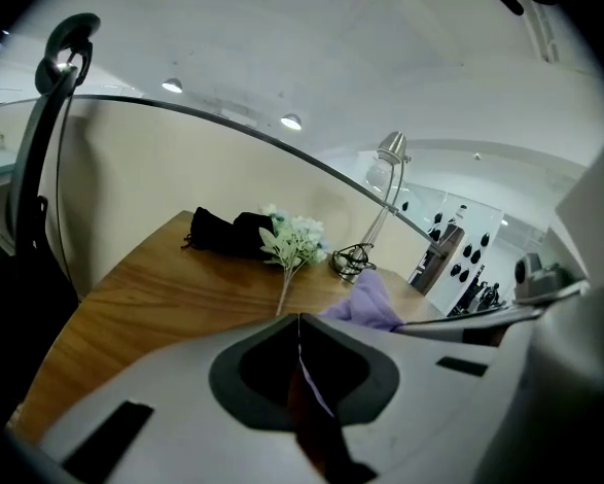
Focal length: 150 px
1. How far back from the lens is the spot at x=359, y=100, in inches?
Roughly 95.1 inches.
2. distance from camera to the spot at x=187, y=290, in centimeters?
Roughly 17.8 centimeters.
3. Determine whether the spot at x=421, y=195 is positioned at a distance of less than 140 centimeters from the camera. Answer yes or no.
No.
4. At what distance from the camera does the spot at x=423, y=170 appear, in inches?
It's about 121.4 inches away.
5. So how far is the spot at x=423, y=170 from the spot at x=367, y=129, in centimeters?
I'd say 191.2 centimeters.
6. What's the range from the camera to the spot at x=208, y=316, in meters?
Around 0.163 meters.
